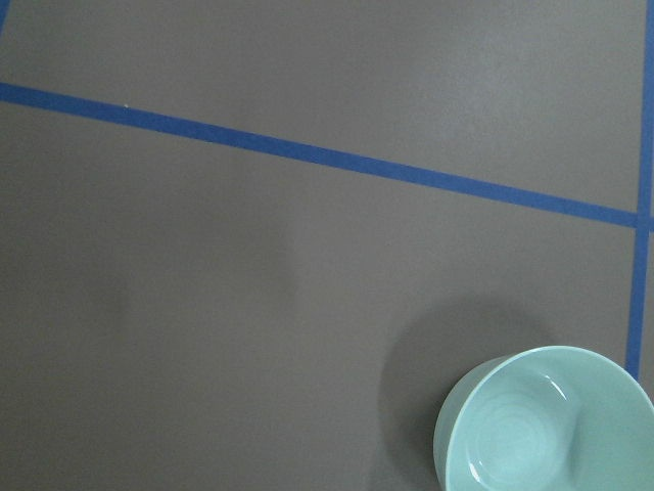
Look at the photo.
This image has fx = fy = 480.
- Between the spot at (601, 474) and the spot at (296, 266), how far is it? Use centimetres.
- ~19.9 centimeters
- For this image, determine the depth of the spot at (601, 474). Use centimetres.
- The camera is 25.5 centimeters from the spot at (601, 474).
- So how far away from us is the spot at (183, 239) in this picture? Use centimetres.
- Approximately 24.3 centimeters.
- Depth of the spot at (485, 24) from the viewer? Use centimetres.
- The camera is 28.4 centimeters from the spot at (485, 24).
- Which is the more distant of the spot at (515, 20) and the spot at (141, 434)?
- The spot at (515, 20).
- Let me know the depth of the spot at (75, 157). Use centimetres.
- It's about 24.0 centimeters away.
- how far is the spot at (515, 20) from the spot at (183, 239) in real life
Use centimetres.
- approx 23.5 centimeters
